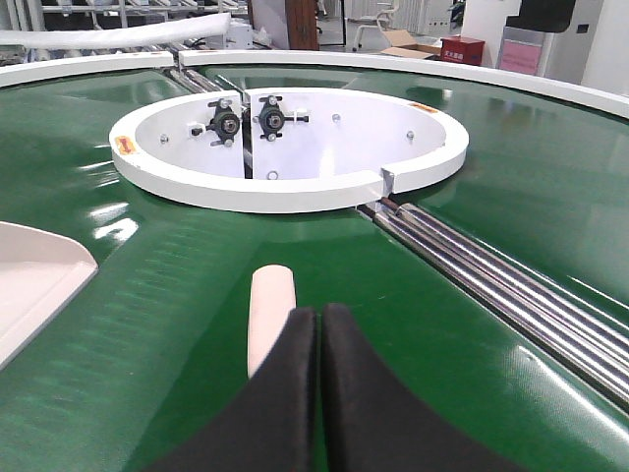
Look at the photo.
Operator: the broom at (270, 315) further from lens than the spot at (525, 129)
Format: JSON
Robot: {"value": false}
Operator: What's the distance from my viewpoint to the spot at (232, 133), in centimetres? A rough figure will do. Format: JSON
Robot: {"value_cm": 109}
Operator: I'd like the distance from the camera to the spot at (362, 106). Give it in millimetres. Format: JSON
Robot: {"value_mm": 1127}
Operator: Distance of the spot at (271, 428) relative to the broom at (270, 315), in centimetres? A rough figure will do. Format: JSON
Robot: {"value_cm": 33}
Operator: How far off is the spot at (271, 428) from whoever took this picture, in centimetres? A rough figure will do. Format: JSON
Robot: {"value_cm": 7}
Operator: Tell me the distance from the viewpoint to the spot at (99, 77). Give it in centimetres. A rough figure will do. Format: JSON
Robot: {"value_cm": 135}
